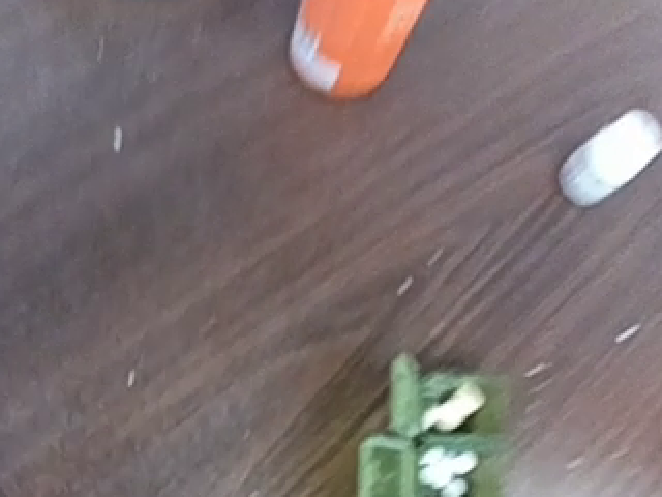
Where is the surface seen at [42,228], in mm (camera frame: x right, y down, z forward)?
(-129, -12, 297)

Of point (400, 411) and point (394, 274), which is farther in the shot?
point (394, 274)

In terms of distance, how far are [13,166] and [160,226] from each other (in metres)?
0.08

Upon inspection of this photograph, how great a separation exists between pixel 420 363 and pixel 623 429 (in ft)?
0.38

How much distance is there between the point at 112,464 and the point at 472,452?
158 mm

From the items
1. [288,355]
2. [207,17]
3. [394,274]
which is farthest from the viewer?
[207,17]

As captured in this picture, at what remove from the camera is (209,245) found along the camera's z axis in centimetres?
31.0

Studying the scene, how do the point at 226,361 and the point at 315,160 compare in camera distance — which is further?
the point at 315,160

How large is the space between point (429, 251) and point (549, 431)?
0.342ft

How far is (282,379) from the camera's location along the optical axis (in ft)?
0.97

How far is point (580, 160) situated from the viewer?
34.7 centimetres

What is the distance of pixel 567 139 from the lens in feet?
1.23

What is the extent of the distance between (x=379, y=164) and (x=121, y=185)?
124 mm

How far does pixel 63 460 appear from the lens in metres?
0.27

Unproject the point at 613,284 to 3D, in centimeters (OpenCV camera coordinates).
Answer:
(15.0, 1.6, 35.0)

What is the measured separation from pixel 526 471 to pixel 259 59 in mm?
242

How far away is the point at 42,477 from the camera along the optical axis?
10.28 inches

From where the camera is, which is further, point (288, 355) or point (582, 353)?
point (582, 353)

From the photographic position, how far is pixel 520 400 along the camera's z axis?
0.32 m

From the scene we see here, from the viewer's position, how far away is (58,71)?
1.065ft

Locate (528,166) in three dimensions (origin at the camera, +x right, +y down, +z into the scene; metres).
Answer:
(0.105, -0.045, 0.362)

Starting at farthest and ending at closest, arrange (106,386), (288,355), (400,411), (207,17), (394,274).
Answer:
(207,17)
(394,274)
(288,355)
(106,386)
(400,411)

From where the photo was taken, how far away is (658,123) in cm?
39.8
